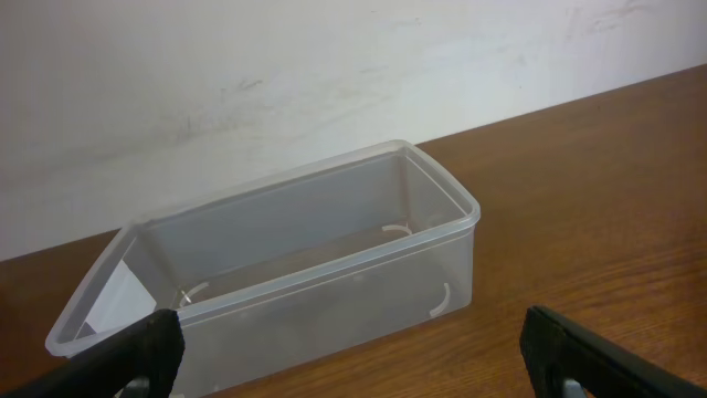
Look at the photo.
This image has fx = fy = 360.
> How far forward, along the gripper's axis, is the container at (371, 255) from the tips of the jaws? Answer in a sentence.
The container at (371, 255) lies ahead of the gripper tips, along the gripper axis, by 0.135 meters.
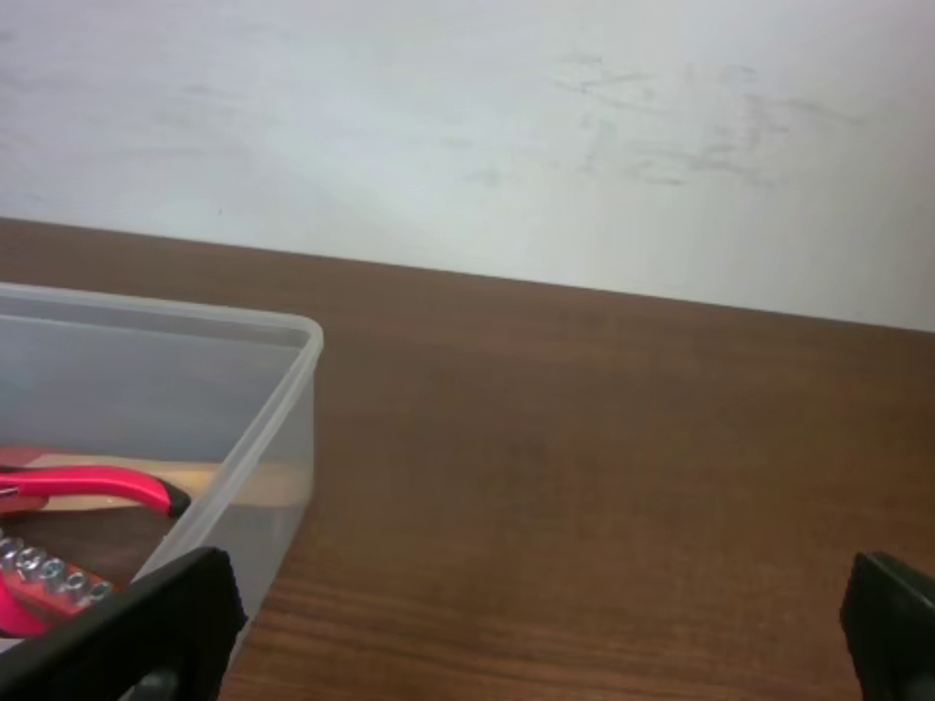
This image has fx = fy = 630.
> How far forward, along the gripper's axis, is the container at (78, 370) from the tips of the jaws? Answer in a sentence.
The container at (78, 370) lies ahead of the gripper tips, along the gripper axis, by 0.214 meters.
